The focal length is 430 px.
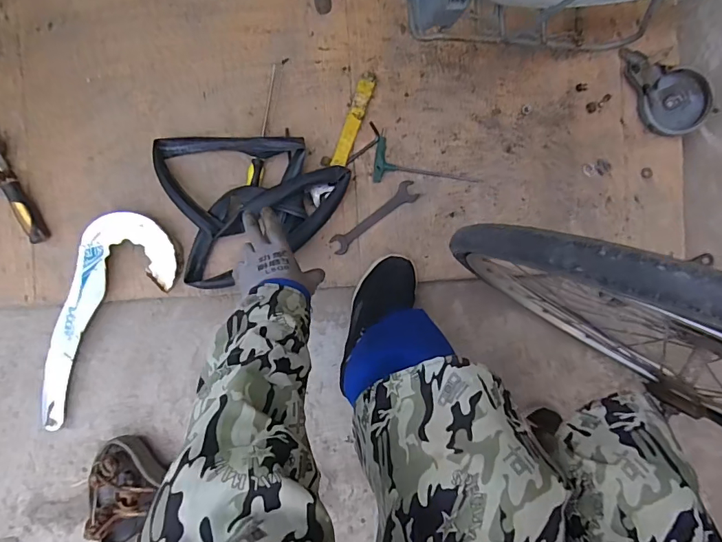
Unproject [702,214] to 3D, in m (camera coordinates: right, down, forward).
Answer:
(0.601, -0.100, 0.762)

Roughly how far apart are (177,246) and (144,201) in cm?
10.5

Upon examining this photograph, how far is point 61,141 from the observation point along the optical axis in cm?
77.4

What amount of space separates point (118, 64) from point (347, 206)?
476 millimetres

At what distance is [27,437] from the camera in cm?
82.4

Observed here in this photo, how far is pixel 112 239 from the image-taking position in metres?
0.741

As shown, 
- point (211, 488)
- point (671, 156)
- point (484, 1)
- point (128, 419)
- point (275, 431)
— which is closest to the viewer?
point (211, 488)

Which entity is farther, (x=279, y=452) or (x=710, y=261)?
(x=710, y=261)

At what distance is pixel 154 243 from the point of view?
29.29 inches

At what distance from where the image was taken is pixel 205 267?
30.28 inches

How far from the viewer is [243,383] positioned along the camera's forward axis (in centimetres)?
36.5

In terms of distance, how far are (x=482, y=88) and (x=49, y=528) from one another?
1131 mm

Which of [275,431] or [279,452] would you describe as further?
[275,431]

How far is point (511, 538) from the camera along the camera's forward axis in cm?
29.5

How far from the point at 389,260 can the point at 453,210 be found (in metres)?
0.145

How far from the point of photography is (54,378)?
0.790m

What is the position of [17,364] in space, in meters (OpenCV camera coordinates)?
(-0.647, 0.177, 0.815)

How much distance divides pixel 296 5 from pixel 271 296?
0.536m

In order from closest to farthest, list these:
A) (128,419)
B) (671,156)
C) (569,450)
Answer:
1. (569,450)
2. (671,156)
3. (128,419)

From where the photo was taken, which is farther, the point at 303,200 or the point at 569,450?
the point at 303,200

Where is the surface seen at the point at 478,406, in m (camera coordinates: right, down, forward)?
(0.098, 0.113, 0.360)

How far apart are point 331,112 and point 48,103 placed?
0.507 metres

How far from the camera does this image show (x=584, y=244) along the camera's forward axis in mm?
310
